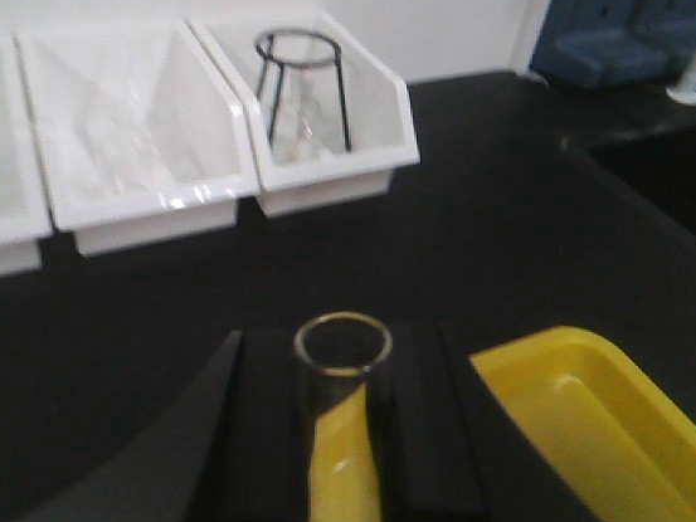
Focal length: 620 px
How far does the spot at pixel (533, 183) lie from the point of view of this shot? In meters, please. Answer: 0.677 meters
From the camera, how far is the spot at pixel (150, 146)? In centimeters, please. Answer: 63.5 centimeters
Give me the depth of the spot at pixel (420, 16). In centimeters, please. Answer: 76.8 centimeters
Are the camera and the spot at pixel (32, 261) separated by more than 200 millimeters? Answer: yes
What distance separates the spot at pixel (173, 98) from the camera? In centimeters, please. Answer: 64.3 centimeters
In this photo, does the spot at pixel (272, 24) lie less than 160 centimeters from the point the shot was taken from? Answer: yes
